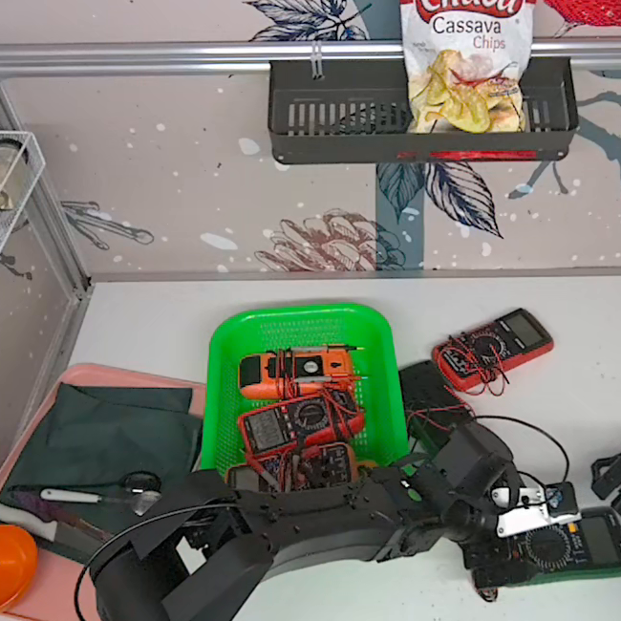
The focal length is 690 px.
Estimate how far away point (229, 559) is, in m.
0.476
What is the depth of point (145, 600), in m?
0.478
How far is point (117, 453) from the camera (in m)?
1.000
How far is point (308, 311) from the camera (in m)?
1.060
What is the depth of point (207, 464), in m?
0.894
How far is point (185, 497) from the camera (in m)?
0.506
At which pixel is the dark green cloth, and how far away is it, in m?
(83, 431), 1.018 m
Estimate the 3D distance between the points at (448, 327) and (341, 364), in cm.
19.9
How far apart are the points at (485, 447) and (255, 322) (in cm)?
48.0
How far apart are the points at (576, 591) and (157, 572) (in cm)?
57.7
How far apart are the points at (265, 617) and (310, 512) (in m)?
0.376
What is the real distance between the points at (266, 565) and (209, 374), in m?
0.539
